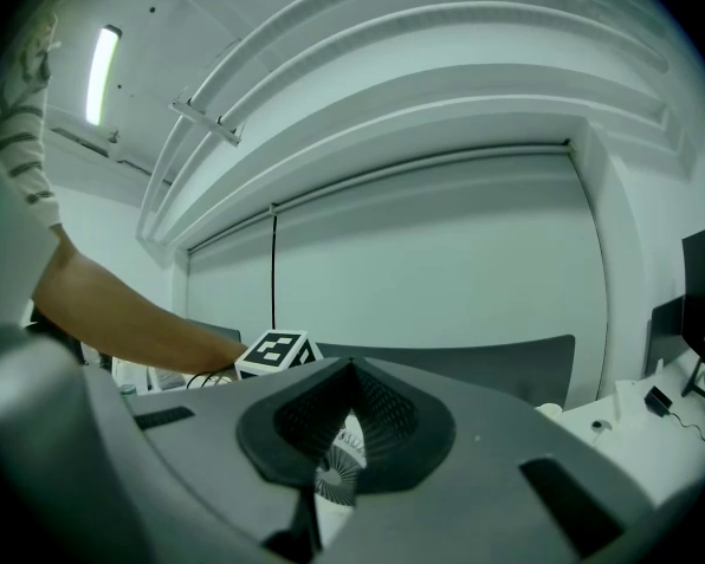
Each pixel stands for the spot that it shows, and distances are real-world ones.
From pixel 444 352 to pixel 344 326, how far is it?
496 mm

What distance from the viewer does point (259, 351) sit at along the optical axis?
0.175 m

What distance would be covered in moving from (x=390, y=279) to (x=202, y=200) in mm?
1630

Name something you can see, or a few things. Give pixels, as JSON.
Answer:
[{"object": "fan", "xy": [337, 479]}]

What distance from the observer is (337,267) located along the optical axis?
0.860 meters

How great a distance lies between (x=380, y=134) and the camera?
586 millimetres

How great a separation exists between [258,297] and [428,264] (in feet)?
3.431

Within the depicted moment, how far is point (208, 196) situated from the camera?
1.136 metres

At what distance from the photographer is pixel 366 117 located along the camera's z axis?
0.645 m

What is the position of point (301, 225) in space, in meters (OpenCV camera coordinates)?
(-0.302, -0.330, 0.993)

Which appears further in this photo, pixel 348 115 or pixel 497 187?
pixel 348 115

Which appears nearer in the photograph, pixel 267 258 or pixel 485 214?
pixel 485 214

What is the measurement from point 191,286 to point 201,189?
1231mm

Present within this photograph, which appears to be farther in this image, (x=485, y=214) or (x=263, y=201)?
(x=263, y=201)

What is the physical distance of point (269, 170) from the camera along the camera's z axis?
34.30 inches

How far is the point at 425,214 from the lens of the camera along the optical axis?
0.693m

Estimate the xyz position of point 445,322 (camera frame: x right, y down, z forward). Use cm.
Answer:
(35.7, 15.8, 63.5)

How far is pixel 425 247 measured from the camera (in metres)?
0.687
